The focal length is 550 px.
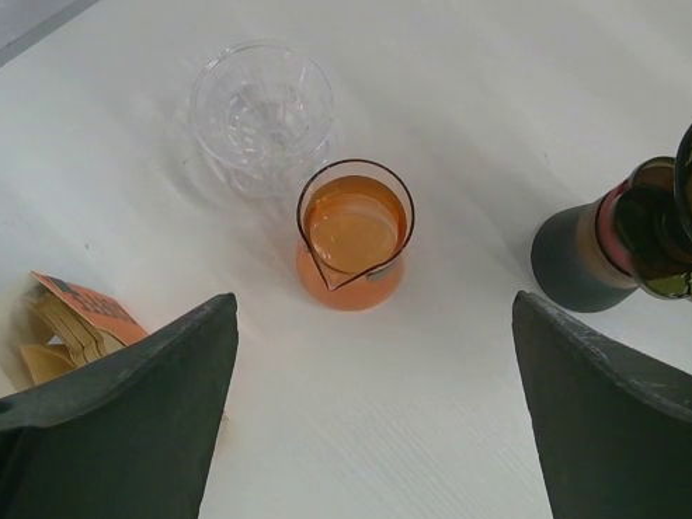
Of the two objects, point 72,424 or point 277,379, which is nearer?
point 72,424

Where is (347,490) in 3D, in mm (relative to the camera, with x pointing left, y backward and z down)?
(-2, -422, 175)

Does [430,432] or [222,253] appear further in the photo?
[222,253]

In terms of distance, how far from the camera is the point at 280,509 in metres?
0.419

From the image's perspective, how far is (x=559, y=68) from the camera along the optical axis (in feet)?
1.633

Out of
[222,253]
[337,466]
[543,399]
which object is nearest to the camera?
[543,399]

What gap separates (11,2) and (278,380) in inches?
15.37

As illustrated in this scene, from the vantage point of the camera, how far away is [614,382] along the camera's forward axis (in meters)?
0.085

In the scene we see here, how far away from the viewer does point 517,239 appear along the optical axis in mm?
463

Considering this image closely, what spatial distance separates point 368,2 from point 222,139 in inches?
7.57

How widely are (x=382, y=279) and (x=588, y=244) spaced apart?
0.478ft

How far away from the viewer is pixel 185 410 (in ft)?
0.374

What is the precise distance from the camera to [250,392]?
43.6 centimetres

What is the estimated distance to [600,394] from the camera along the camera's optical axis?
0.091m

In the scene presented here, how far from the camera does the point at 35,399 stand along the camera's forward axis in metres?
0.084

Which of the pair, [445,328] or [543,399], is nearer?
[543,399]

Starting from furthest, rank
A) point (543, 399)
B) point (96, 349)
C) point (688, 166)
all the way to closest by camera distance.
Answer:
point (96, 349), point (688, 166), point (543, 399)

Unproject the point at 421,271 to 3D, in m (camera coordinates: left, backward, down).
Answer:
(-0.064, -0.456, 0.010)

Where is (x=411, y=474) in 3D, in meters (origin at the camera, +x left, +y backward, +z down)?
(-0.051, -0.424, 0.165)

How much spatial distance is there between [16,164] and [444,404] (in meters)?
0.405

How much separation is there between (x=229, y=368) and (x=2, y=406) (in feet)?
0.227

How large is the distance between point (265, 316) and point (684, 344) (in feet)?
1.152

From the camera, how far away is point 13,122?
47.9cm
